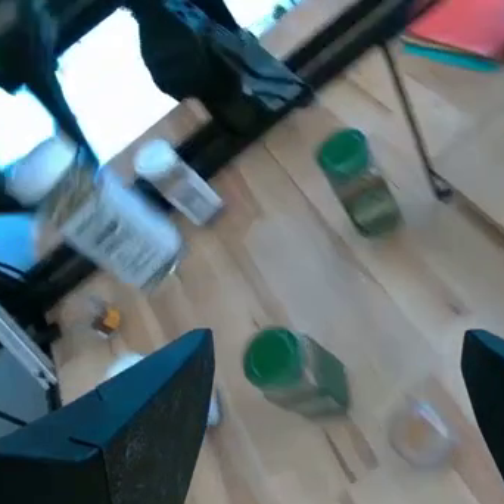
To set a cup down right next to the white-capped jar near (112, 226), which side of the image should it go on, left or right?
left
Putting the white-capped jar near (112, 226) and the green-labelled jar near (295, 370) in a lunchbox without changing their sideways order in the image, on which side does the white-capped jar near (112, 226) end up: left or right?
left
